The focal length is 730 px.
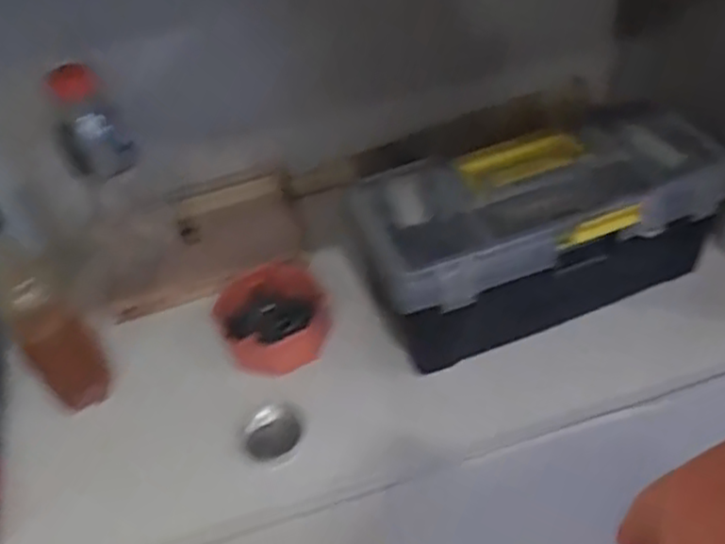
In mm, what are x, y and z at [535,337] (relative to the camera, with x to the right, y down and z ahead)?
(154, 58, 642)

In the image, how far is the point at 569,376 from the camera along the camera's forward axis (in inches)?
24.71

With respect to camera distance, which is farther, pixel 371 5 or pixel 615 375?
pixel 371 5

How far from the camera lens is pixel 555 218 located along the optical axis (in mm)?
578

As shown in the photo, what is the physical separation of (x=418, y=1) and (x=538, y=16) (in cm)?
14.9

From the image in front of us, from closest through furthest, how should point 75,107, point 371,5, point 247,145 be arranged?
point 75,107 → point 371,5 → point 247,145

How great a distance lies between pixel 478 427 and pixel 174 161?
0.460 metres

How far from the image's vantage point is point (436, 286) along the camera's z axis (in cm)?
56.0

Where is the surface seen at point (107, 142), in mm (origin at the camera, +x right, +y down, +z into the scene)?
(-233, -118, 679)

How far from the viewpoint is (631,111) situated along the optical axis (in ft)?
2.177

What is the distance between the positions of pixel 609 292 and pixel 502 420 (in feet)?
0.489

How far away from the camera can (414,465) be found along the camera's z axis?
0.623 metres

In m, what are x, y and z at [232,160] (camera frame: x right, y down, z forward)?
(-0.154, -0.132, 0.872)

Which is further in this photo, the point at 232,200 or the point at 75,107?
the point at 232,200

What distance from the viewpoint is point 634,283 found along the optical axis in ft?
2.119

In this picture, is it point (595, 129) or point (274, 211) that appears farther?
point (274, 211)

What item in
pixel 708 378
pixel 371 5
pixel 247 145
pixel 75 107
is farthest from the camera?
pixel 247 145

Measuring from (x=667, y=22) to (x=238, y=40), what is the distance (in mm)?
484

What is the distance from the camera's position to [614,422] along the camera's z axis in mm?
626

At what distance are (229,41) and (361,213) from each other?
0.290 metres

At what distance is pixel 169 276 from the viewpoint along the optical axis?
79.9cm

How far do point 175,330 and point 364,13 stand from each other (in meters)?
0.378

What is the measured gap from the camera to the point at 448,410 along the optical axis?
0.635 m
